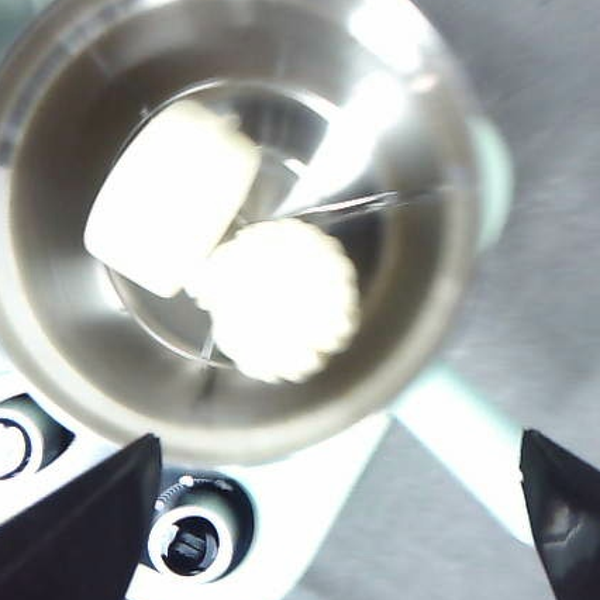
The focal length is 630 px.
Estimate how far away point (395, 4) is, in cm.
17.9
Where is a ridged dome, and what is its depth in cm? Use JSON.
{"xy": [280, 300], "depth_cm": 20.7}
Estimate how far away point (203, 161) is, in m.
0.197
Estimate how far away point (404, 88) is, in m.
0.189
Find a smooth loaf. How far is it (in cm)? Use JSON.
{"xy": [171, 197], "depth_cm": 19.2}
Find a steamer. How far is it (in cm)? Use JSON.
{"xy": [34, 316], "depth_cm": 19.2}
